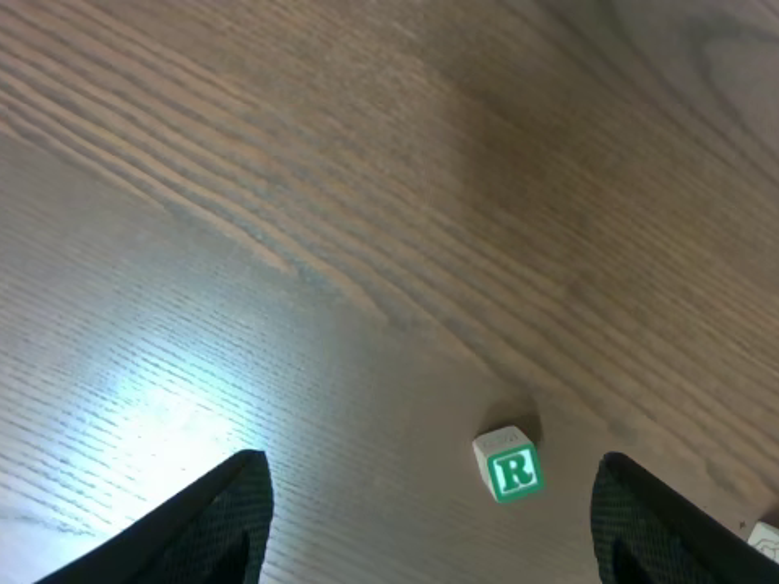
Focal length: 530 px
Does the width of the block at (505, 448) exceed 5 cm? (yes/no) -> No.
